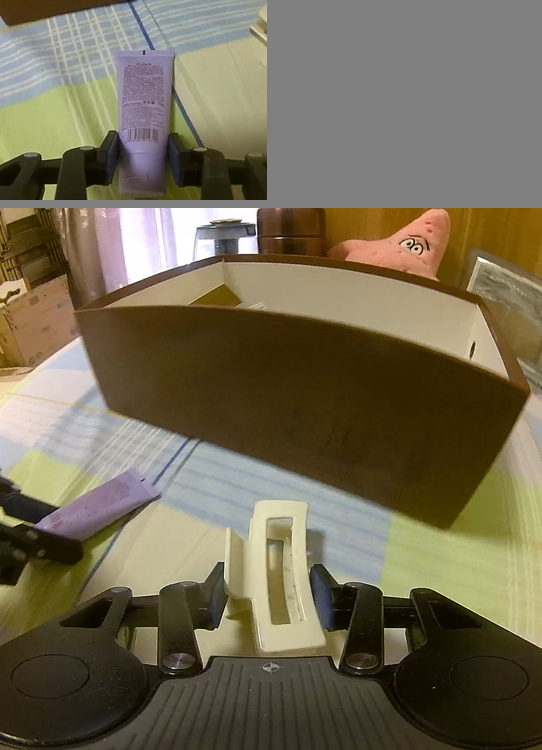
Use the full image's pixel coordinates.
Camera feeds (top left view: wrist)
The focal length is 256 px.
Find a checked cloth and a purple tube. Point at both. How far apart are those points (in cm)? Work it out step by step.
Checked cloth: at (15, 71), depth ≈ 19.0 cm
Purple tube: at (145, 105), depth ≈ 16.0 cm
Offset across the image ≈ 10.8 cm
Depth offset = 19.0 − 16.0 = 3.0 cm
Straight-line distance = √(offset across the image² + depth offset²) = √(10.8² + 3.0²) = 11.2 cm
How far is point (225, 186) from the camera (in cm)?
7.3
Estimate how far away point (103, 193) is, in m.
0.15
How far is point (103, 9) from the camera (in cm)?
22.5
